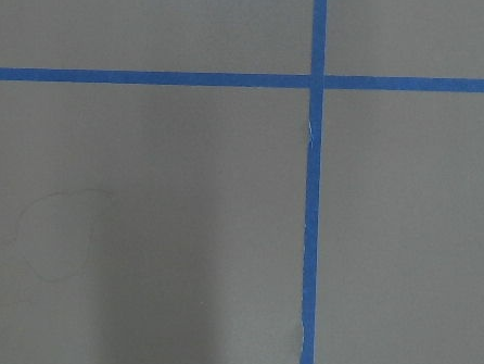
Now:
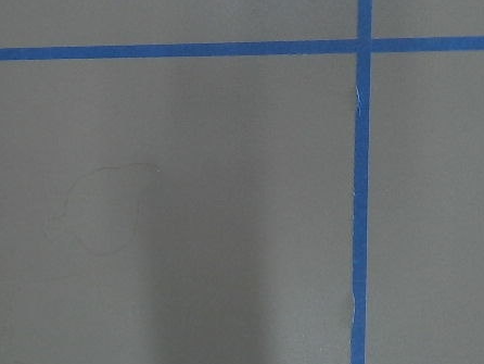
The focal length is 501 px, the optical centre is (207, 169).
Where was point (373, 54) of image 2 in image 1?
[326, 91]
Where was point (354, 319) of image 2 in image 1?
[302, 349]
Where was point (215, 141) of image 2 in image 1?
[170, 170]
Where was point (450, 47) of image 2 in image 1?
[398, 86]
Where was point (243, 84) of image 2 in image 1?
[200, 114]
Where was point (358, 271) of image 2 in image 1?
[307, 300]
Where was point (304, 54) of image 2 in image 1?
[260, 87]
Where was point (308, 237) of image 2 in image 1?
[260, 267]
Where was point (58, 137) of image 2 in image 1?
[9, 160]
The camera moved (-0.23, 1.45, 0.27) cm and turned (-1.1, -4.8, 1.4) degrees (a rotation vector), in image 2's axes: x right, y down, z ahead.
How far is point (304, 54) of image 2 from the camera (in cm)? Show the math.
Match in image 1: (260, 87)
Lens distortion: small
Corrected for the turn = (260, 87) rotated by (1.1, 4.8, -1.4) degrees = (301, 74)
Parallax in y = 74 - 54 = 20 px
Pixels from centre = 74 - 169 = -95 px
Depth = (focal length · move down - pixels from centre · move ahead) / parallax = (501 · 1.45 - (-95) · 0.27) / 20 = (726.45 - (-25.65)) / 20 = 752.1 / 20 = 37.6 cm
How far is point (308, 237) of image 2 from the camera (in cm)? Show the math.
Match in image 1: (260, 267)
Lens distortion: small
Corrected for the turn = (260, 267) rotated by (1.1, 4.8, -1.4) degrees = (305, 256)
Parallax in y = 256 - 237 = 19 px
Pixels from centre = 256 - 169 = 87 px
Depth = (focal length · move down - pixels from centre · move ahead) / parallax = (501 · 1.45 - 87 · 0.27) / 19 = (726.45 - 23.49) / 19 = 702.96 / 19 = 37.0 cm
